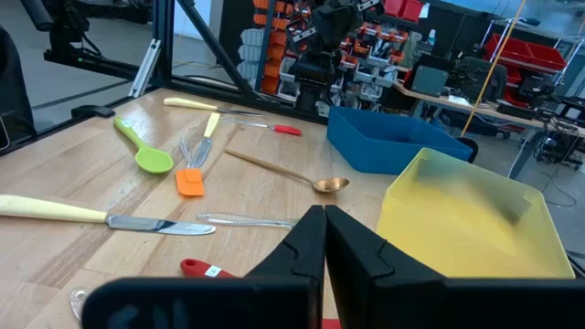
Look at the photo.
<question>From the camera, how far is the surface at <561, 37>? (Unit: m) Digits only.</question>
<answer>4.18</answer>
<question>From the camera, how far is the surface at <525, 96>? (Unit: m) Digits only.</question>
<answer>3.51</answer>
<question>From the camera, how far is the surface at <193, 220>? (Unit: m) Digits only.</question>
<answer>0.33</answer>
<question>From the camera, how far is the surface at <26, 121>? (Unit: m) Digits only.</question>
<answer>0.41</answer>
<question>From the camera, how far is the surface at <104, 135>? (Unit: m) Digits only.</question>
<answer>0.45</answer>
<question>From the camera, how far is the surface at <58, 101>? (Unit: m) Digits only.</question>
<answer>2.42</answer>
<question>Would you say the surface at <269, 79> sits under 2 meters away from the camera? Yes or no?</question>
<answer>no</answer>
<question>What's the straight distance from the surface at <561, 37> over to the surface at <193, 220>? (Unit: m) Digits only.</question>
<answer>5.82</answer>
